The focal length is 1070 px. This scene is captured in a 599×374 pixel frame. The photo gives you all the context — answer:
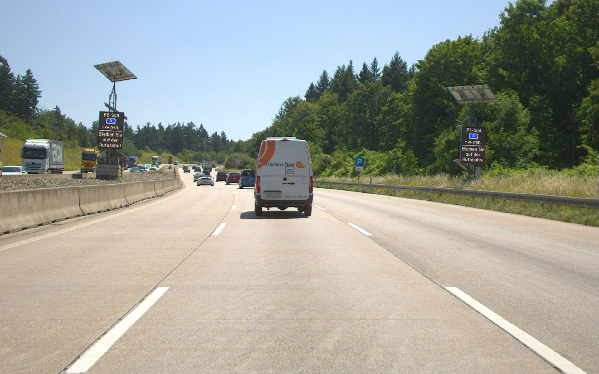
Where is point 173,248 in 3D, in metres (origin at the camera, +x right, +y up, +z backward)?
(-2.46, -1.28, -21.25)

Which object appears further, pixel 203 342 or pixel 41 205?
pixel 41 205

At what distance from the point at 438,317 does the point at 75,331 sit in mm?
3773

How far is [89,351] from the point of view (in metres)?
9.08

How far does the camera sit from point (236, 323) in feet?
35.6

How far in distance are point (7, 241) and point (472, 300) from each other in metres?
13.5

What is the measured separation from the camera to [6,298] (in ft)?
42.5

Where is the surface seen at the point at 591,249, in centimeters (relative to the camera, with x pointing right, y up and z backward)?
(586, -132, -2134)

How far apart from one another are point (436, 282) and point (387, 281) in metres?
0.68

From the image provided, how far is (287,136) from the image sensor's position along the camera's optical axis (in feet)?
126

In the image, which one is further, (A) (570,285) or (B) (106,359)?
(A) (570,285)

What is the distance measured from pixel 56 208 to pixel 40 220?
257 cm

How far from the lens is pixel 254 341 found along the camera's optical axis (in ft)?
31.6

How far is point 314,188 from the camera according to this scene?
1359 inches

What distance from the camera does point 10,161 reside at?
29.7 meters

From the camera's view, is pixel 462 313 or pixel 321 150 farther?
pixel 321 150

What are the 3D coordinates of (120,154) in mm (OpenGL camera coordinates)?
(-9890, 1616, -59903)

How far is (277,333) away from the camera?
33.4 feet

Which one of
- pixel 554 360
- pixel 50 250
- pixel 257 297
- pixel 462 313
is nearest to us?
pixel 554 360

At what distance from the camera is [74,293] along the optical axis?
13.5m

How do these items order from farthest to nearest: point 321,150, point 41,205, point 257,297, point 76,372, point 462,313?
point 321,150 → point 41,205 → point 257,297 → point 462,313 → point 76,372

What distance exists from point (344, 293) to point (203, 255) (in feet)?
21.0

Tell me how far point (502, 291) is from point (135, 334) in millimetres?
5632
